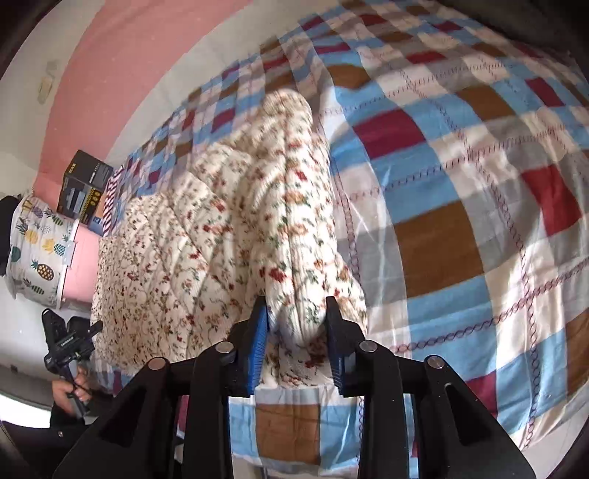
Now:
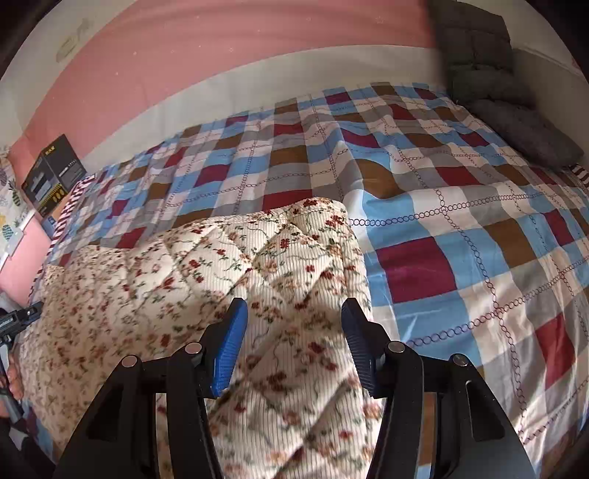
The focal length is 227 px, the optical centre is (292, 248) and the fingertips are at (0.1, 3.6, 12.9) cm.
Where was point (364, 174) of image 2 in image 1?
[335, 74]
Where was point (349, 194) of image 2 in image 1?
[323, 93]
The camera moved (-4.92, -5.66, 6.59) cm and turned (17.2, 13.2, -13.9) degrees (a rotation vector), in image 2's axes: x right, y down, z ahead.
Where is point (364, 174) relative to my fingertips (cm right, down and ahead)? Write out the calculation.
Same point in image 1: (335, 74)
Lens distortion: too large to triangulate
Depth ≈ 28.8 cm
Right of the camera ≈ 9.9 cm
Down from the camera ≈ -10.0 cm
Offset = (right, down, depth) - fingertips = (9.9, -10.0, 28.8) - (0.1, 3.6, 12.9) = (9.8, -13.6, 15.9) cm
If I closed now, would that point be between the fingertips? no
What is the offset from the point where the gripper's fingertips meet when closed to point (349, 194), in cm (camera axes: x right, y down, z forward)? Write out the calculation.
Same point in image 1: (323, 93)
Lens distortion: too large to triangulate
Depth ≈ 24.9 cm
Right of the camera ≈ 6.5 cm
Down from the camera ≈ -6.1 cm
Offset = (right, down, depth) - fingertips = (6.5, -6.1, 24.9) - (0.1, 3.6, 12.9) = (6.4, -9.7, 12.0) cm
If I closed now, would that point be between the fingertips? no
